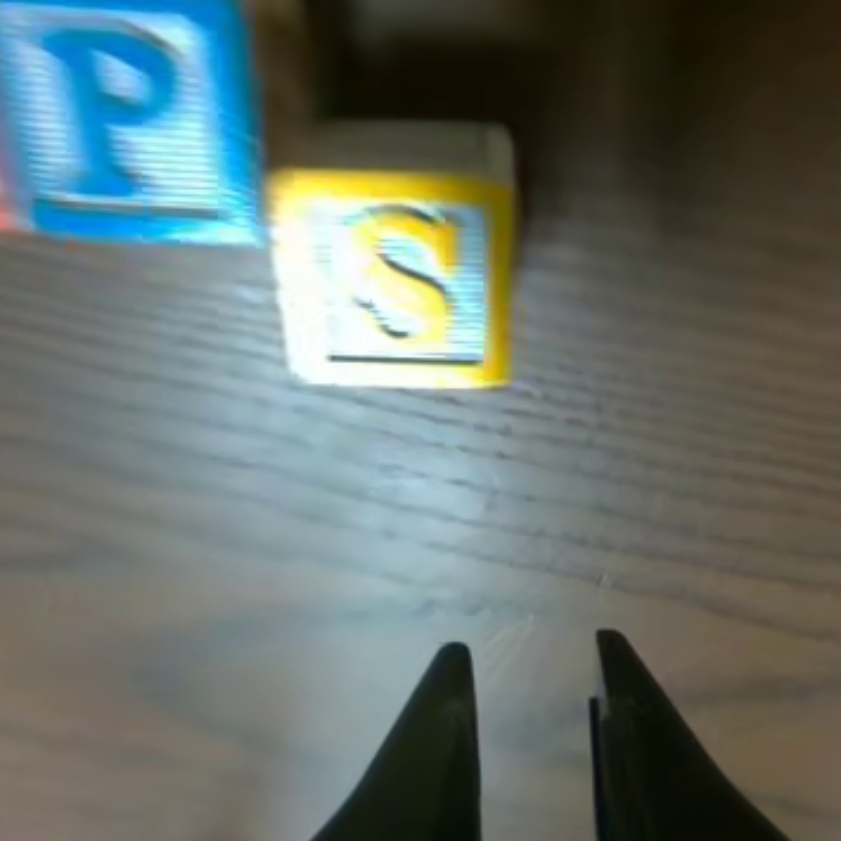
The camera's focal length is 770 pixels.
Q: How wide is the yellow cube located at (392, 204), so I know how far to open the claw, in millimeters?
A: About 30 millimeters, judging by the image.
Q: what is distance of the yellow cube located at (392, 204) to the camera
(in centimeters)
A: It's roughly 9 centimeters from the lens.
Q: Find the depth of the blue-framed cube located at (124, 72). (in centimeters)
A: Estimated at 9 centimeters.
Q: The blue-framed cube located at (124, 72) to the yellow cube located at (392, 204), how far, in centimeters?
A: Around 3 centimeters.
